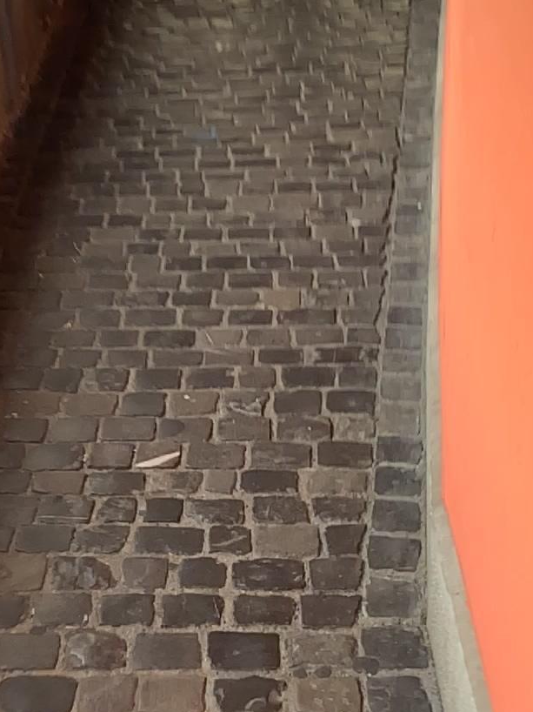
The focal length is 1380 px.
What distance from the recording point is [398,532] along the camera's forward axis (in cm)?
234

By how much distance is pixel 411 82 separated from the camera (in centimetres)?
434

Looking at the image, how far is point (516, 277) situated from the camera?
4.85ft

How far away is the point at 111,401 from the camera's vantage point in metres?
2.72

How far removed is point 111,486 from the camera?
2464 mm

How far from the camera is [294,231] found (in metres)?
3.40

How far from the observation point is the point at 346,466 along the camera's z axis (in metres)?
2.50

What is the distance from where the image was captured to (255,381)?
2772 mm

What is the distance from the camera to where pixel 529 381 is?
1.41m
